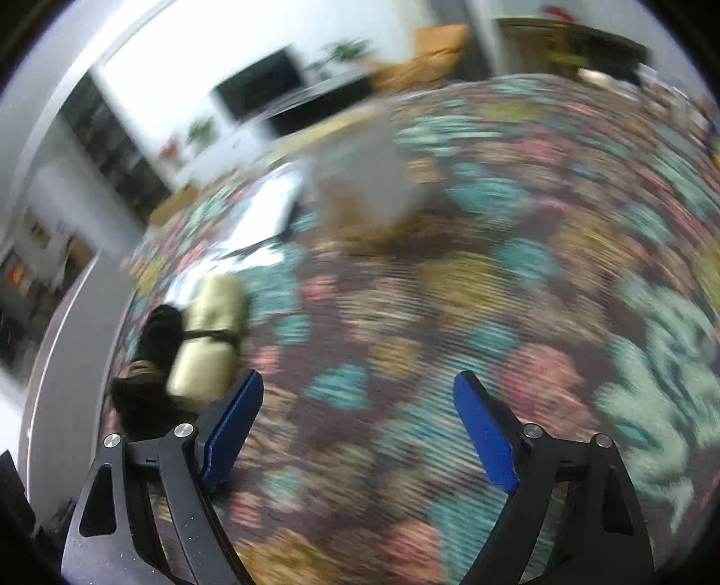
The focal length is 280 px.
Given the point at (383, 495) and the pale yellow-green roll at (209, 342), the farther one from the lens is the pale yellow-green roll at (209, 342).
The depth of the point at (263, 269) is 23 cm.
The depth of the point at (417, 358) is 13 cm.
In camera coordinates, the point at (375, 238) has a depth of 18 cm.
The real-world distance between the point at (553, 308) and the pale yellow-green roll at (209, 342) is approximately 20 cm.
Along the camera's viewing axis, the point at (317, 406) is 14 cm out.
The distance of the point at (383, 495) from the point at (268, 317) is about 14 cm.
